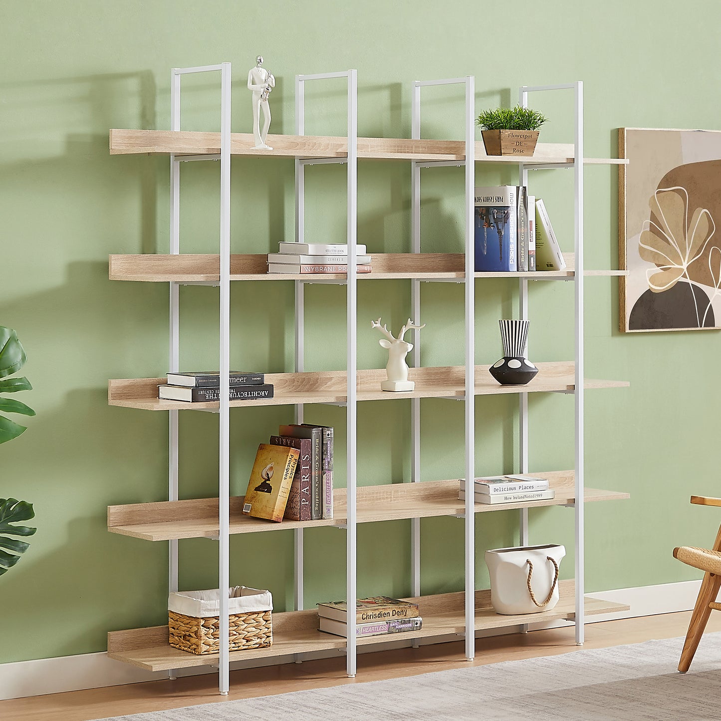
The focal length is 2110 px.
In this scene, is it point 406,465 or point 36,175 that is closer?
point 36,175

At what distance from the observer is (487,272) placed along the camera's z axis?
734 cm

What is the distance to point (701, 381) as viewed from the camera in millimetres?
8923

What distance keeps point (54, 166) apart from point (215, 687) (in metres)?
1.72

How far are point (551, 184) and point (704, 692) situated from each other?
2400 millimetres

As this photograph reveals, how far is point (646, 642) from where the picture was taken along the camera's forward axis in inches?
305

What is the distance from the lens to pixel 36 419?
21.6 feet

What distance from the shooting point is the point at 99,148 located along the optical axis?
263 inches

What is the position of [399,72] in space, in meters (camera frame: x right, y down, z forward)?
(0.14, -1.04, 7.63)

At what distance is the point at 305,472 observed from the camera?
22.3 ft

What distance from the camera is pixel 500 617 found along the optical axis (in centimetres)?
757

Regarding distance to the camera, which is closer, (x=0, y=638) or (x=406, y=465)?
(x=0, y=638)

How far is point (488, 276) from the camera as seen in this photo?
7.38 m

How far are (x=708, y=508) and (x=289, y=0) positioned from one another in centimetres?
307

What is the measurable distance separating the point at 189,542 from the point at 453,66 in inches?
82.2

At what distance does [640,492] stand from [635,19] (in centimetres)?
192

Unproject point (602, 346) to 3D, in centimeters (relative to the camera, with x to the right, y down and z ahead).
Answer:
(97, -6, 845)

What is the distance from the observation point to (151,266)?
22.2 feet

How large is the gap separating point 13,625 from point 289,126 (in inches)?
77.3

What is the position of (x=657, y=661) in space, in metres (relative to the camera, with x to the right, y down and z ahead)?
(1.02, 1.03, 7.24)
